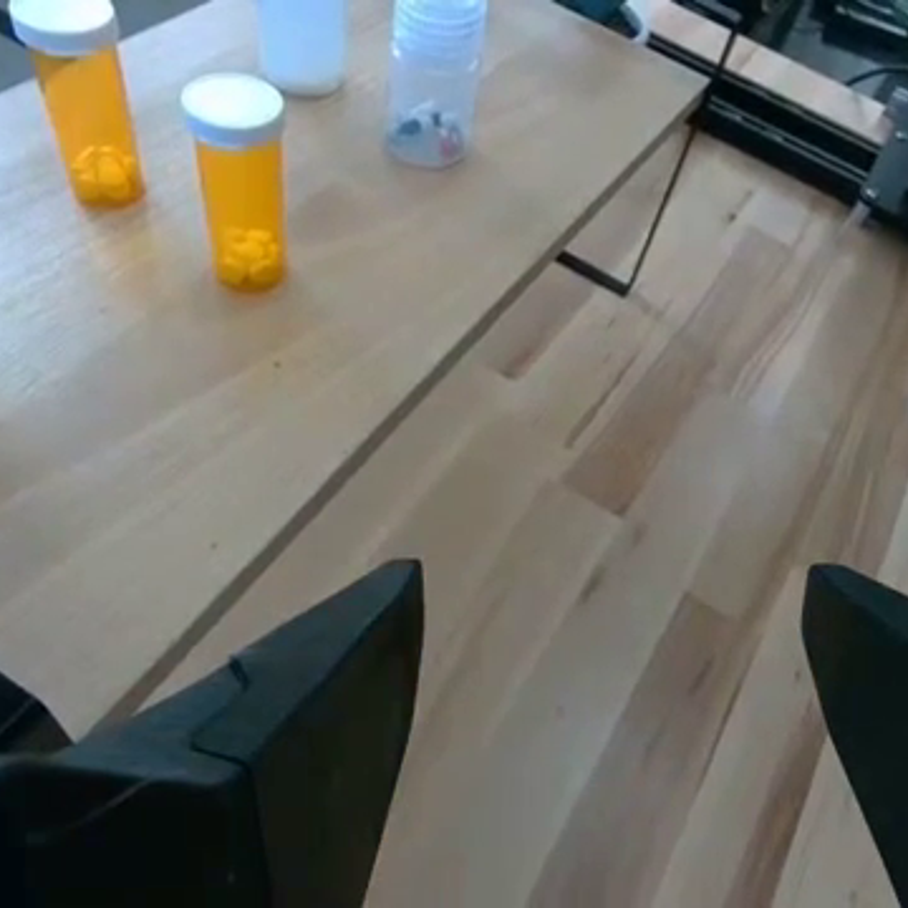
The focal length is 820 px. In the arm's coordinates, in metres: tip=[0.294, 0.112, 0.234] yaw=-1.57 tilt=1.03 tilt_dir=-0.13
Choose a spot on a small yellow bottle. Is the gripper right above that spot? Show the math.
Small yellow bottle: pixel (233, 104)
Spot straight below the gripper: below the picture
Gap right in the picture ≈ -0.092 m
Gap up in the picture ≈ 0.158 m
Picture right, in the arm's axes = (cos(yaw), sin(yaw)) = (cos(-1.57), sin(-1.57)) = (0.001, -1.000)
Picture up, in the arm's axes = (-sin(yaw), cos(yaw)) = (1.000, 0.001)
Move = gap right × picture right + gap up × picture up = -0.092 × (0.001, -1.000) + 0.158 × (1.000, 0.001) = (0.158, 0.092) m
New position = tip + move = (0.294, 0.112) + (0.158, 0.092) = (0.452, 0.204) m
Distance to move = √(0.158² + 0.092²) = 0.183 m
Lined up (within 0.02 m)? 0.183 ≥ 0.02, so no
